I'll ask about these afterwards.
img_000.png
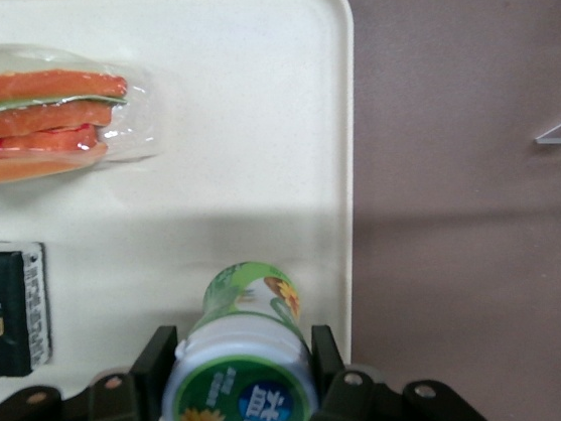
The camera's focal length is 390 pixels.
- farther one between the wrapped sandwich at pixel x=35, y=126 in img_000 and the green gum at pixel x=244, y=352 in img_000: wrapped sandwich
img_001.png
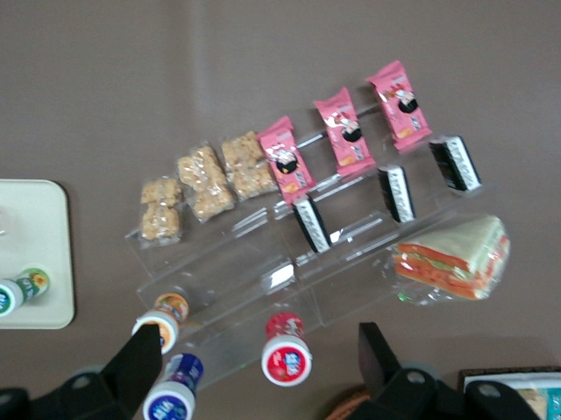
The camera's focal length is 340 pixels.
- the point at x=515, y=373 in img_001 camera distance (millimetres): 629
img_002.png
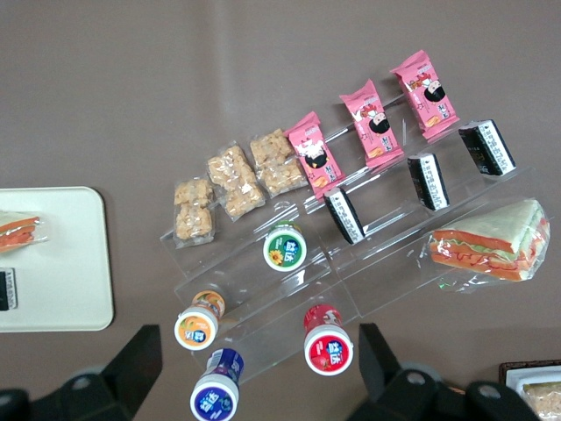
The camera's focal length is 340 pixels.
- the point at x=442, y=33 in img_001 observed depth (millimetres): 553
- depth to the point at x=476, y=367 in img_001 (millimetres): 635
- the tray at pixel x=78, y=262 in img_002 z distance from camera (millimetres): 614
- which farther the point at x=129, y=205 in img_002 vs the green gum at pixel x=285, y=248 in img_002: point at x=129, y=205 in img_002
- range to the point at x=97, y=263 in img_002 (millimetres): 613
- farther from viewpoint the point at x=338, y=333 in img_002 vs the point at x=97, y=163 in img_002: point at x=97, y=163 in img_002
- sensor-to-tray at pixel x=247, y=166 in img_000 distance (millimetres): 221
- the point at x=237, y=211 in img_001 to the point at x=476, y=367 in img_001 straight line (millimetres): 537
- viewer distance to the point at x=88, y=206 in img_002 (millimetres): 602
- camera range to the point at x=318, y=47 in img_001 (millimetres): 553
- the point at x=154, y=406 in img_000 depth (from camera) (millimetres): 119
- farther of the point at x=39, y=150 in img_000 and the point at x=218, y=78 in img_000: point at x=218, y=78 in img_000
